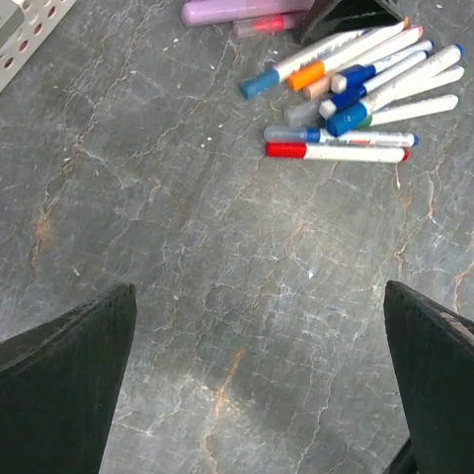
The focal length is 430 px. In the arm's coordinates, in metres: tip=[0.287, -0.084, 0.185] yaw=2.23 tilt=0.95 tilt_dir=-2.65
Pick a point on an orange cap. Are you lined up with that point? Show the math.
Orange cap: pixel (310, 73)
Where the gripper would land if lowered vertically: (209, 274)
Error right in the picture ~ 0.079 m
Error up in the picture ~ 0.156 m
Picture right, in the arm's axes = (cos(yaw), sin(yaw)) = (cos(2.23), sin(2.23)) = (-0.612, 0.790)
Picture up, in the arm's axes = (-sin(yaw), cos(yaw)) = (-0.790, -0.612)
Move = error right * picture right + error up * picture up = 0.079 * (-0.612, 0.790) + 0.156 * (-0.790, -0.612) = (-0.172, -0.033) m
Goal = tip + move = (0.287, -0.084) + (-0.172, -0.033) = (0.115, -0.117) m
Length of the move = sqrt((-0.172)**2 + (-0.033)**2) = 0.175 m
Lined up (within 0.02 m)? 0.175 >= 0.02, so no
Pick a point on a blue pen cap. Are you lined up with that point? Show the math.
Blue pen cap: pixel (356, 76)
Where the gripper would land if lowered vertically: (209, 274)
Error right in the picture ~ 0.116 m
Error up in the picture ~ 0.155 m
Picture right, in the arm's axes = (cos(yaw), sin(yaw)) = (cos(2.23), sin(2.23)) = (-0.612, 0.790)
Picture up, in the arm's axes = (-sin(yaw), cos(yaw)) = (-0.790, -0.612)
Move = error right * picture right + error up * picture up = 0.116 * (-0.612, 0.790) + 0.155 * (-0.790, -0.612) = (-0.193, -0.003) m
Goal = tip + move = (0.287, -0.084) + (-0.193, -0.003) = (0.094, -0.087) m
Length of the move = sqrt((-0.193)**2 + (-0.003)**2) = 0.193 m
Lined up (within 0.02 m)? 0.193 >= 0.02, so no
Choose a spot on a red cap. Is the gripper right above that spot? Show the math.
Red cap: pixel (278, 150)
Where the gripper would land if lowered vertically: (209, 274)
Error right in the picture ~ 0.053 m
Error up in the picture ~ 0.094 m
Picture right, in the arm's axes = (cos(yaw), sin(yaw)) = (cos(2.23), sin(2.23)) = (-0.612, 0.790)
Picture up, in the arm's axes = (-sin(yaw), cos(yaw)) = (-0.790, -0.612)
Move = error right * picture right + error up * picture up = 0.053 * (-0.612, 0.790) + 0.094 * (-0.790, -0.612) = (-0.107, -0.016) m
Goal = tip + move = (0.287, -0.084) + (-0.107, -0.016) = (0.180, -0.100) m
Length of the move = sqrt((-0.107)**2 + (-0.016)**2) = 0.108 m
Lined up (within 0.02 m)? 0.108 >= 0.02, so no
